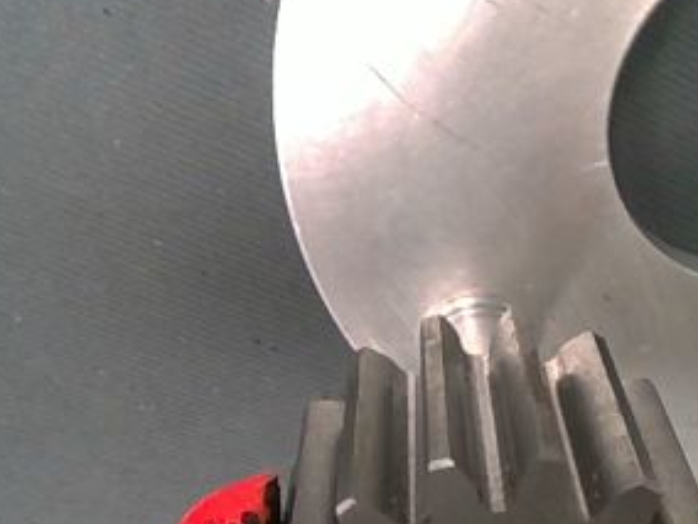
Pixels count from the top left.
[request] In three-dimensional space, how far apart are the point at (578, 104) and the plate at (428, 79) (centimetres)? Say it as you would aloud.
[reply] Two centimetres.
[request] Report the depth value at the plate at (428, 79). Report lengths in centimetres. Say it as you would aloud.
[reply] Twelve centimetres.
[request] Measure how far the point at (170, 230) and the point at (436, 463) are from each other. Report lengths in centimetres. Say it as you would aloud.
[reply] Eight centimetres.
[request] Checking: how far is the point at (254, 355) from my camera right now (centimetres)? Say it as you would aloud.
[reply] Fifteen centimetres.
[request] Is the point at (411, 227) nearer to the camera than the point at (436, 444), or the other way round?
[reply] The point at (436, 444).
[request] checking depth order, the point at (43, 298) or the point at (436, 463) nearer the camera?
[reply] The point at (436, 463).
[request] depth of the point at (578, 104)
Report lengths in centimetres. Say it as you would aloud.
[reply] Thirteen centimetres.
[request] What's the range from the camera to the point at (170, 230) (centimetres)? Say it as you would aloud.
[reply] Fourteen centimetres.
